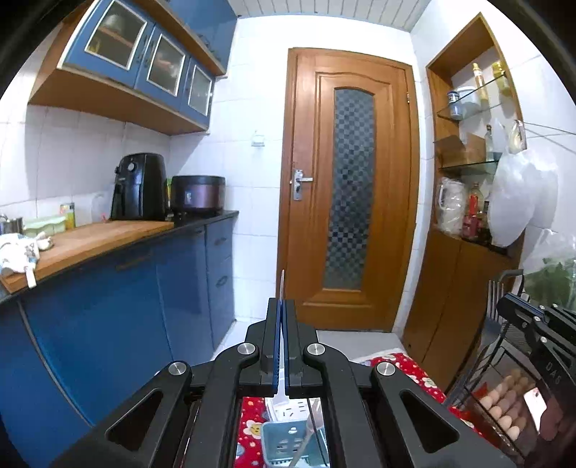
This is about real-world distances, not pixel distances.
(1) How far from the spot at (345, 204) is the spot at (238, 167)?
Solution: ~69 cm
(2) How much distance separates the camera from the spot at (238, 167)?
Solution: ~130 cm
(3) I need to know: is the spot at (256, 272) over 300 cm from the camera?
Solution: No
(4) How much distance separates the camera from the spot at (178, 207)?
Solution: ~105 cm
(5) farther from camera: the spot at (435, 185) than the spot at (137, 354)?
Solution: Yes
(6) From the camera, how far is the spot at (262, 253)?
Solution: ~141 cm
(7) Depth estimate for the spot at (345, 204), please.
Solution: ~127 cm
